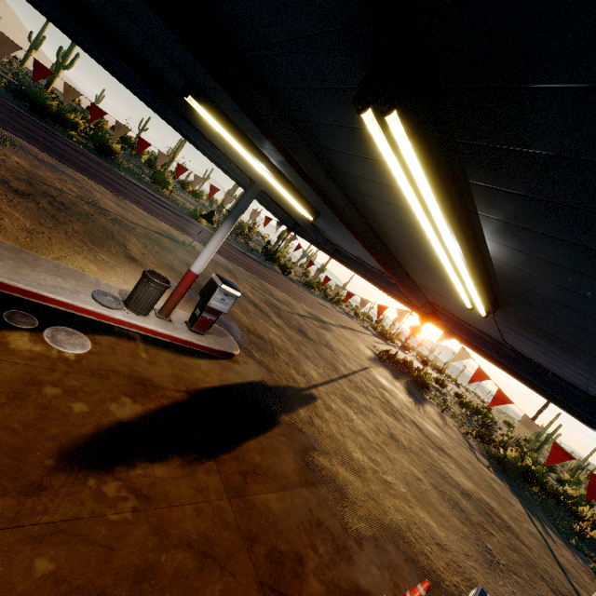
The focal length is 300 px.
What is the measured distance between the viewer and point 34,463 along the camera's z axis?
307 cm

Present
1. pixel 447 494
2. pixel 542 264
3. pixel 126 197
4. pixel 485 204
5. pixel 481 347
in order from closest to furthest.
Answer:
pixel 485 204
pixel 542 264
pixel 481 347
pixel 447 494
pixel 126 197

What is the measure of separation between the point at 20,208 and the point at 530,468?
110 ft

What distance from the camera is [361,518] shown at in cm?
600

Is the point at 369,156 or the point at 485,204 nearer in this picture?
the point at 485,204

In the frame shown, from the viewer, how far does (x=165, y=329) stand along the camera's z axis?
22.5 ft

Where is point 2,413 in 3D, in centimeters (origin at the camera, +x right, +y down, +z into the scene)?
(-325, 126, 327)

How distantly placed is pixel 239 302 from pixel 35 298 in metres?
8.54

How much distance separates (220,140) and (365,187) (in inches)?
164

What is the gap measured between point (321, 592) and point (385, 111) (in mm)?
5455

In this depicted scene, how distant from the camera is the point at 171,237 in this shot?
578 inches

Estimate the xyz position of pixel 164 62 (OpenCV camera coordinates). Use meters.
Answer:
(-1.82, -3.20, 4.05)

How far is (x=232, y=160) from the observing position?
20.5 ft

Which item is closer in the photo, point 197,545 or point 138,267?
point 197,545

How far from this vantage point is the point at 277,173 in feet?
16.6

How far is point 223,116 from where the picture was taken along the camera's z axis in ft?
13.8

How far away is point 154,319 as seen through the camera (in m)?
6.88

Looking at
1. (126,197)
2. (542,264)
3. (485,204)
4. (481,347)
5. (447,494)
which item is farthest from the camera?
(126,197)

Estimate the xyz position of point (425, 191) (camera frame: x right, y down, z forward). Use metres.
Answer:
(0.78, -0.65, 1.83)

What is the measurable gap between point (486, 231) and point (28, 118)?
23.4 meters

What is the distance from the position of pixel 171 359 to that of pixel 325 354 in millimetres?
10572

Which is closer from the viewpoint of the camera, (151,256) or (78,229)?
(78,229)

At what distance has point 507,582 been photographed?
306 inches
